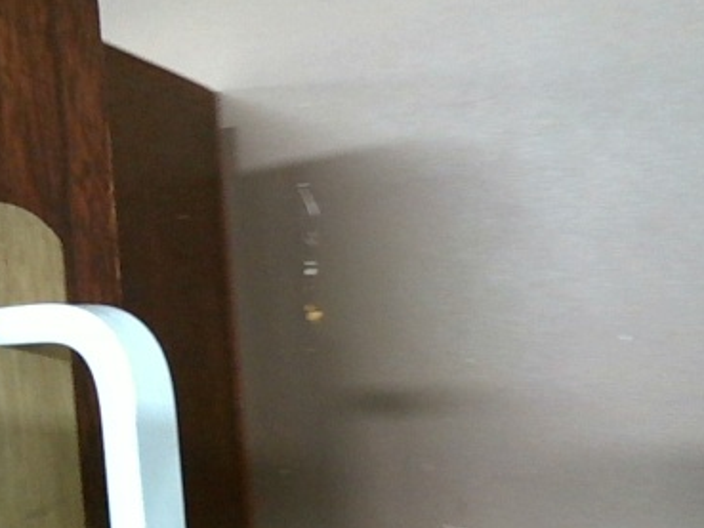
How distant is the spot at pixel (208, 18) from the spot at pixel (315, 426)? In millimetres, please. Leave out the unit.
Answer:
169
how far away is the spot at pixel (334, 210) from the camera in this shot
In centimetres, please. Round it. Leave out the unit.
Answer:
28
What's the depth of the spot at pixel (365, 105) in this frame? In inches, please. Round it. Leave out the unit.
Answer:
11
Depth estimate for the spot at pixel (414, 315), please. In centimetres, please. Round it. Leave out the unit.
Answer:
27
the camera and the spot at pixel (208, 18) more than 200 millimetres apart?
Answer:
Yes.
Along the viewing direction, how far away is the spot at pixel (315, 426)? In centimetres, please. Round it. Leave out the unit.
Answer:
29
